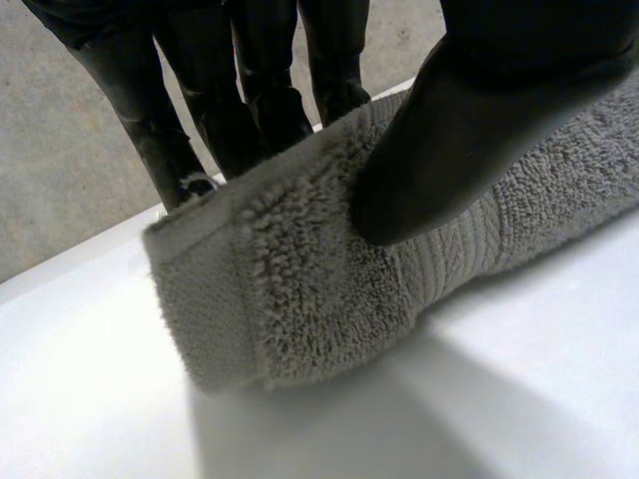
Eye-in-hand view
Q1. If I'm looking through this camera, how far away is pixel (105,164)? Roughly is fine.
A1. I'd say 22 in.

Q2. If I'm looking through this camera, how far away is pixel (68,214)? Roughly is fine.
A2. I'd say 22 in.

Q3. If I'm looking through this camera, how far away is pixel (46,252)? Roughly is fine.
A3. I'd say 22 in.

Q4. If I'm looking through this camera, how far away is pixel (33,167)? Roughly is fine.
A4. I'd say 21 in.

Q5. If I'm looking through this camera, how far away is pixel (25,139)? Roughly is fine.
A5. I'd say 20 in.

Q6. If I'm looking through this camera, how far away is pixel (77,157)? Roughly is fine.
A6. I'd say 21 in.

